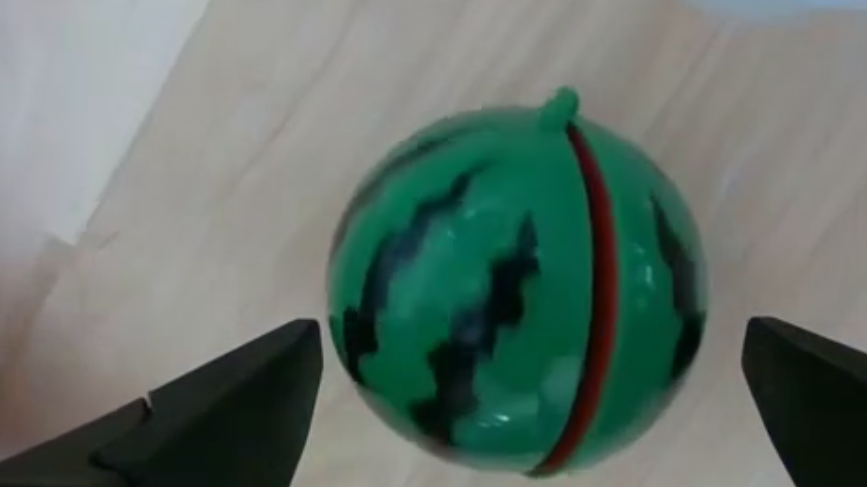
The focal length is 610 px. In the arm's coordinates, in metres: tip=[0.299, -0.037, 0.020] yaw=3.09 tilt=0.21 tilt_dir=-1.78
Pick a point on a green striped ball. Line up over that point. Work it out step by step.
Green striped ball: at (516, 284)
Where the gripper would land: (539, 351)
Error right in the picture ≈ -0.006 m
Error up in the picture ≈ 0.017 m
Picture right, in the arm's axes = (cos(yaw), sin(yaw)) = (cos(3.09), sin(3.09)) = (-0.999, 0.052)
Picture up, in the arm's axes = (-sin(yaw), cos(yaw)) = (-0.052, -0.999)
Move = error right × picture right + error up × picture up = -0.006 × (-0.999, 0.052) + 0.017 × (-0.052, -0.999) = (0.005, -0.017) m
New position = tip + move = (0.299, -0.037) + (0.005, -0.017) = (0.304, -0.054) m
Distance to move = √(0.005² + (-0.017)²) = 0.018 m
Lined up before the move (within 0.02 m)? 0.018 < 0.02, so yes
